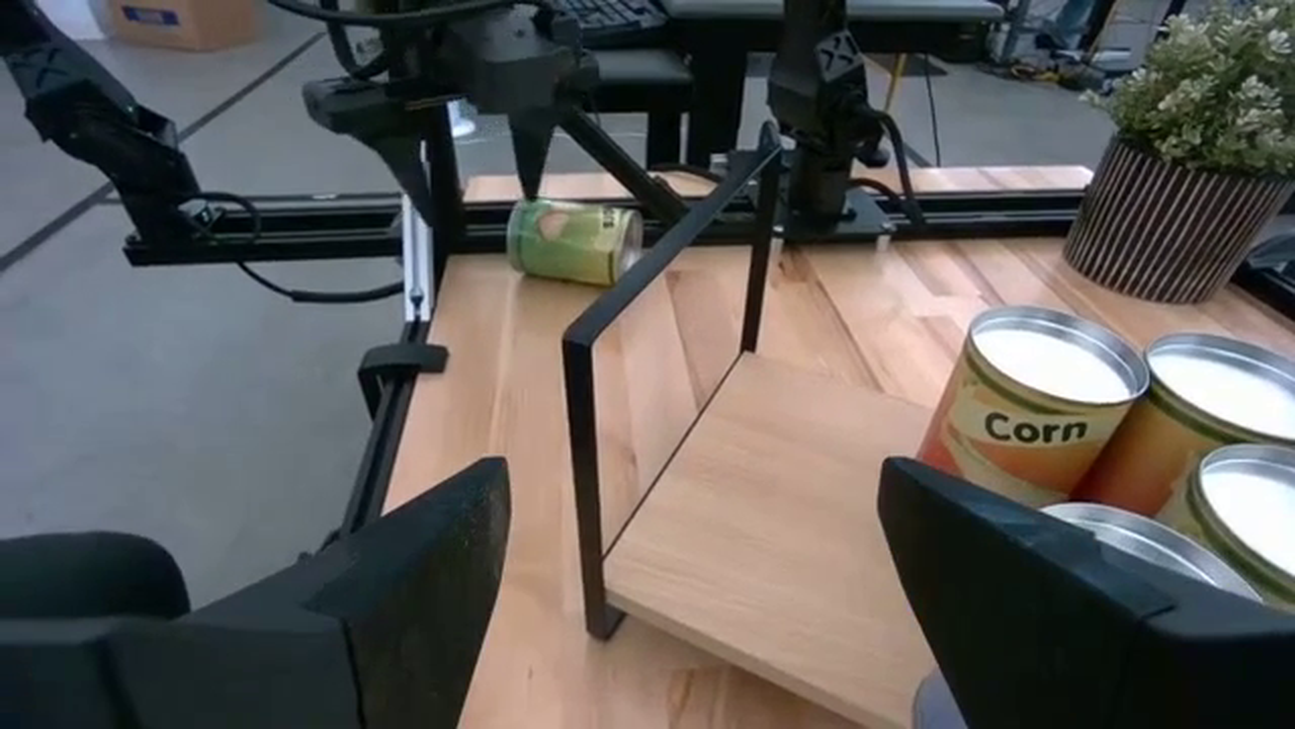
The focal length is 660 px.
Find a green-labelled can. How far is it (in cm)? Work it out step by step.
Location: (573, 239)
Edges: (568, 280), (579, 202)
Size in the image = √((579 − 568)² + (280 − 202)²) = 79 px
Physical size ≈ 6.6 cm
Depth = focal length × physical size ÷ size in the image = 660 × 6.6 ÷ 79 = 55.1 cm
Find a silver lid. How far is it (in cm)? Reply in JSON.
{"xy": [1063, 355], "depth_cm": 27.3}
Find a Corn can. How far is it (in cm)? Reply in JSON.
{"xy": [1229, 507], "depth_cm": 21.0}
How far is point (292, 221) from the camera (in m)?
0.626
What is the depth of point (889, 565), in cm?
30.4
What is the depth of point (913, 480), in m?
0.096
